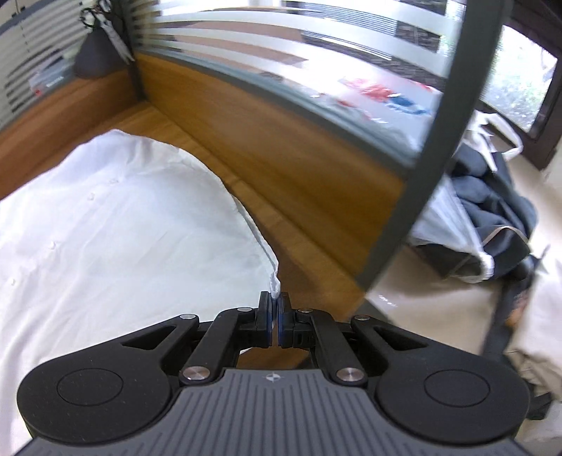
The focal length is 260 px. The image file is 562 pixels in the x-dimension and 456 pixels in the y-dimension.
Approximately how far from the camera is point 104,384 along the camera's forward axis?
0.044 metres

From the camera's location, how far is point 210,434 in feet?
0.124

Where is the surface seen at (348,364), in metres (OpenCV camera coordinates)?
(0.016, 0.032, 0.061)

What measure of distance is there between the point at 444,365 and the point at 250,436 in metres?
0.052

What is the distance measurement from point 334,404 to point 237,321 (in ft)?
0.164

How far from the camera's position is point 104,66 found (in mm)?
319

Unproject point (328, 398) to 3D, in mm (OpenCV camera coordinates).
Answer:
(9, 34, 49)

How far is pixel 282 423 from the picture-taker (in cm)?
4.2

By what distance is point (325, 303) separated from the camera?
218 millimetres

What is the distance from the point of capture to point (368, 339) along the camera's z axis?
74mm

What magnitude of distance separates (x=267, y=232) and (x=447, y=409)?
22.9 cm

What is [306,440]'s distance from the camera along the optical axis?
0.125ft

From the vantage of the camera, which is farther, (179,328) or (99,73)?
(99,73)

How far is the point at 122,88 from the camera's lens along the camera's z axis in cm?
37.8

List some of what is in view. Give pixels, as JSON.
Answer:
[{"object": "wood-and-glass partition", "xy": [281, 140]}]

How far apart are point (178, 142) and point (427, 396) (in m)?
0.389

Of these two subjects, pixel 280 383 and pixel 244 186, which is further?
pixel 244 186

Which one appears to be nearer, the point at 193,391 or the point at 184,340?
the point at 193,391
